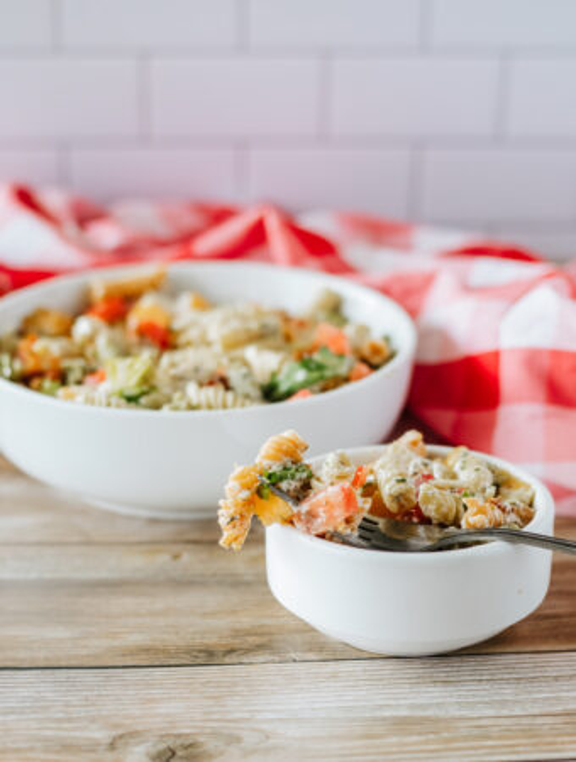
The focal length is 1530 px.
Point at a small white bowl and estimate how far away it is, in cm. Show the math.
Location: (409, 583)
Edge pixels: (270, 586), (548, 579)
Apparent span = √((548 - 270)² + (586 - 579)²) = 278 px
True span ≈ 10.7 cm
Depth = focal length × true span / apparent span = 1530 × 10.7 / 278 = 58.9 cm
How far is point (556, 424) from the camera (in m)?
0.771
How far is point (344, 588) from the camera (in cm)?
58.7
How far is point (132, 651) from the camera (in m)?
0.623
